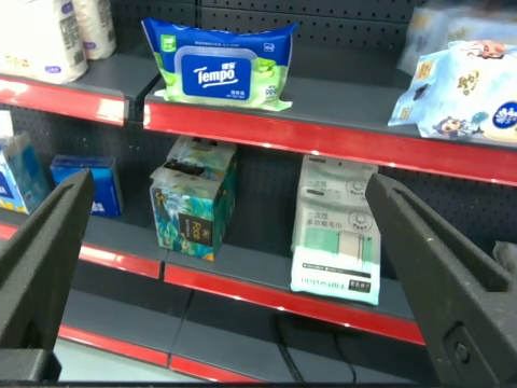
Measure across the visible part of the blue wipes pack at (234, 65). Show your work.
Actual size ≈ 17.7 cm
Opposite edges: (158, 62), (288, 68)
Size in the image = √((288 - 158)² + (68 - 62)²) = 130 px
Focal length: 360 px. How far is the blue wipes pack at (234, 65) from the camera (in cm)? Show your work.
Distance = focal length · actual size / size in the image = 360 · 17.7 / 130 = 49.0 cm
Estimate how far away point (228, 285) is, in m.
0.748
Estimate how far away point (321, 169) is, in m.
0.832
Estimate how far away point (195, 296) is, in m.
1.098
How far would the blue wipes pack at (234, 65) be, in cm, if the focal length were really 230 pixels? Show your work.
Distance = focal length · actual size / size in the image = 230 · 17.7 / 130 = 31.3 cm
